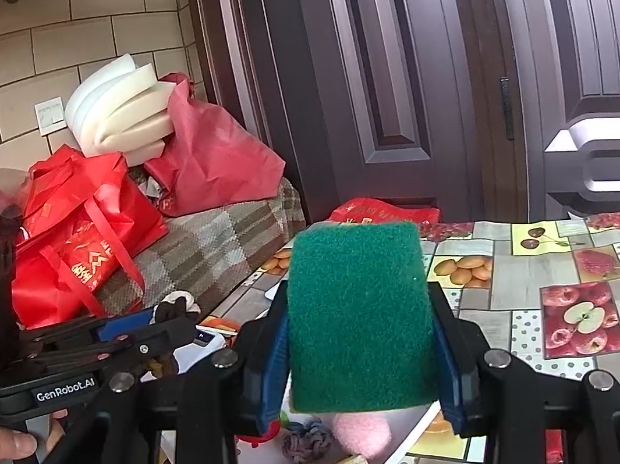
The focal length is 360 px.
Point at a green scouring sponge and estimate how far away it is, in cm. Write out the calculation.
Pixel: (360, 314)
Opposite edges: (288, 321), (432, 314)
Apparent size = √((432 - 288)² + (321 - 314)²) = 144 px
Actual size ≈ 4.0 cm
Depth = focal length · actual size / apparent size = 360 · 4.0 / 144 = 10.0 cm
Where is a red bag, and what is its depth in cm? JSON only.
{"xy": [88, 217], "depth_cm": 51.7}
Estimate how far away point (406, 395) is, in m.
0.08
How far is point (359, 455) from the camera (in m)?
0.27
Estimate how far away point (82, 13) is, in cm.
68.5
